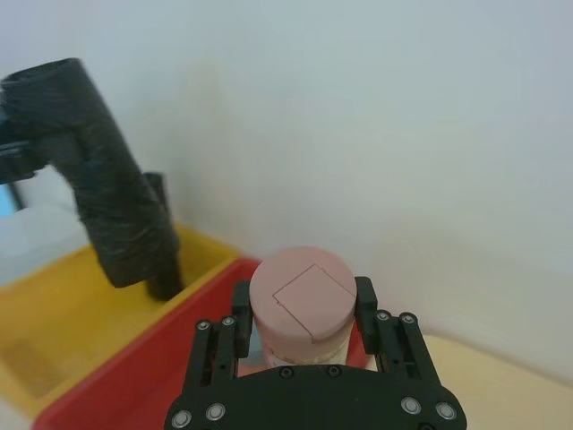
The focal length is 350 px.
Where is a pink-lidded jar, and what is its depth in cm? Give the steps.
Location: (303, 287)
Opposite edges: (252, 308), (354, 304)
Size in pixels = √((354 − 252)² + (308 − 304)²) = 102 px
True size ≈ 4.6 cm
Depth = focal length × true size / size in pixels = 350 × 4.6 / 102 = 15.8 cm
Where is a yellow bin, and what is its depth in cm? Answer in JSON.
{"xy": [64, 320], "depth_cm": 40.6}
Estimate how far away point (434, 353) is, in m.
0.294
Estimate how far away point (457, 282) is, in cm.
28.3
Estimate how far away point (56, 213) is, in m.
0.642
